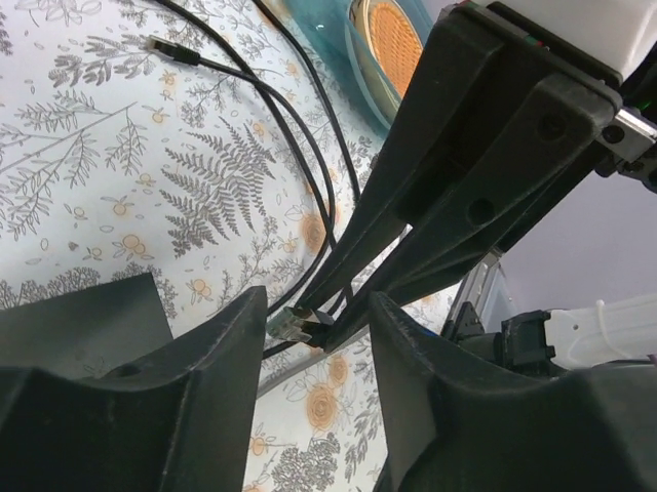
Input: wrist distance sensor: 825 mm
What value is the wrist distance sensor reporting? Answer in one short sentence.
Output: The wrist distance sensor reports 825 mm.
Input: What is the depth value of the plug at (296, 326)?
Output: The plug at (296, 326) sits 15.4 centimeters from the camera.
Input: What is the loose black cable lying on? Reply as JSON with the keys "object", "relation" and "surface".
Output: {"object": "black cable", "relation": "on", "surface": "white cloth with a plant pattern"}
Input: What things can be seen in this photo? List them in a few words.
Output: Black cables, connectors, patterned cloth, blue-green container, dark flat object, black gripper parts
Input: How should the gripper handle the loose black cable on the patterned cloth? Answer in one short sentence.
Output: Grip it gently by the plug housing and avoid yanking or sharply bending the cord.
